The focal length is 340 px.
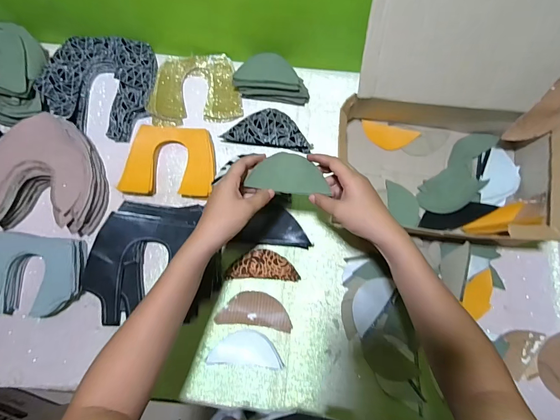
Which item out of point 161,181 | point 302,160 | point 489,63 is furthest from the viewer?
point 161,181

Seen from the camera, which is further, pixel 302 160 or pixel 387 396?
pixel 387 396

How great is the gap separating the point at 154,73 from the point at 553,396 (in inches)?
33.21

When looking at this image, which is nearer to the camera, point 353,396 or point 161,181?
point 353,396

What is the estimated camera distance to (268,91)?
619 mm

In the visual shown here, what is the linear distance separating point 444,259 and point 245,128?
0.40m

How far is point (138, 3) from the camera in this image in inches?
22.25

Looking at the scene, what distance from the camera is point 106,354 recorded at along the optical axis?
343mm

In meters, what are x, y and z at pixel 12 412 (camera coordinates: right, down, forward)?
(-0.775, 0.588, 1.014)

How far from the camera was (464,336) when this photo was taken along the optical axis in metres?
0.34

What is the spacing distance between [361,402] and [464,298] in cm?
23.0

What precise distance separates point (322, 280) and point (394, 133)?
296 millimetres

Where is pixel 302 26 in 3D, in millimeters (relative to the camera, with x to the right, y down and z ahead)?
(37, -296, 545)

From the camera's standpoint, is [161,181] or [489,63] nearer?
[489,63]

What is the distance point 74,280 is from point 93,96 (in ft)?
1.12

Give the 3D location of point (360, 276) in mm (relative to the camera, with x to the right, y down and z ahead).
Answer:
(131, 108, 544)

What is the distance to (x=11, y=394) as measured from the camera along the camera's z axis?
1043 millimetres

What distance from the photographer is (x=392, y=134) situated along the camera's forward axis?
0.61 meters

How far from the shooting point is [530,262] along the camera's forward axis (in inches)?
21.69

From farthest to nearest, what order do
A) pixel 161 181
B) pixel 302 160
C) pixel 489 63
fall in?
pixel 161 181 > pixel 489 63 > pixel 302 160

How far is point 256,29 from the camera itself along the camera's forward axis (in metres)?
0.57

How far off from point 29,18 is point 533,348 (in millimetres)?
1004

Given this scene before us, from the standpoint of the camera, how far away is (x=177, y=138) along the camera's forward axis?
0.60 meters
